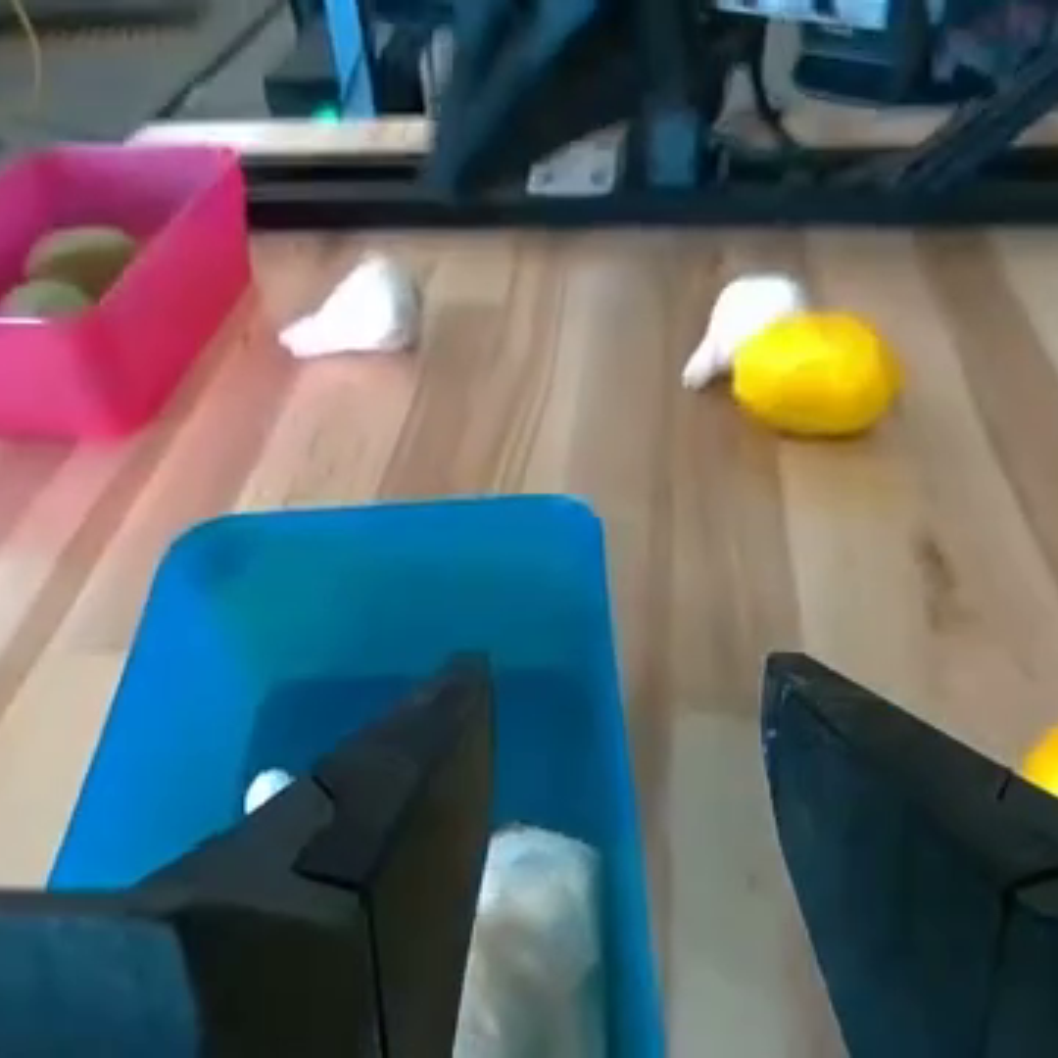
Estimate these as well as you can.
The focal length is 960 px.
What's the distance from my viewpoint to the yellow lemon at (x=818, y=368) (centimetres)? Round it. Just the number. 38
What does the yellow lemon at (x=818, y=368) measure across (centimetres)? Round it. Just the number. 7
